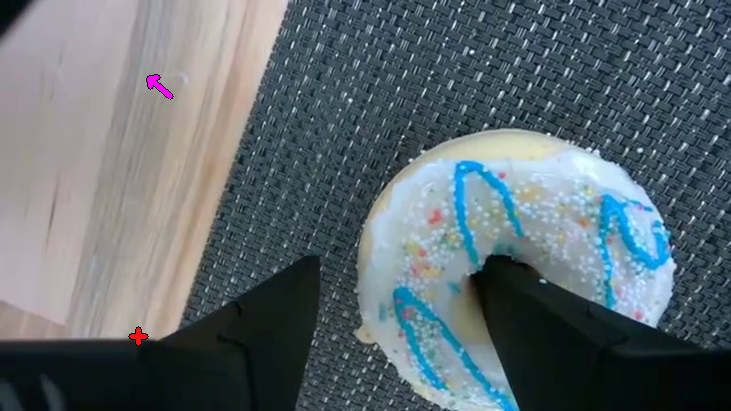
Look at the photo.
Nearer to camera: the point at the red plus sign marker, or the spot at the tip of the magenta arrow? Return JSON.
{"value": "spot at the tip of the magenta arrow"}

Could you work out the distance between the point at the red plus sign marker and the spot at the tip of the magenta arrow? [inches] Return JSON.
{"value_in": 3.7}

